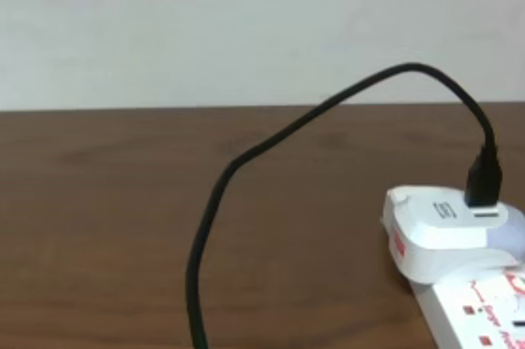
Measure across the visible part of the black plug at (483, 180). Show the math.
True size ≈ 3.3 cm
Endpoints: (483, 146), (483, 206)
Size in pixels = 206 - 146 = 60 px
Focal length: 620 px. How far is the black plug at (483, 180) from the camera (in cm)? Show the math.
Depth = focal length × true size / size in pixels = 620 × 3.3 / 60 = 34.1 cm
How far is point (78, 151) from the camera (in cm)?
54.3
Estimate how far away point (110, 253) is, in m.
0.409
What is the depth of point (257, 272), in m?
0.384
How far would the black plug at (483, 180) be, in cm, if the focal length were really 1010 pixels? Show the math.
Depth = focal length × true size / size in pixels = 1010 × 3.3 / 60 = 55.5 cm
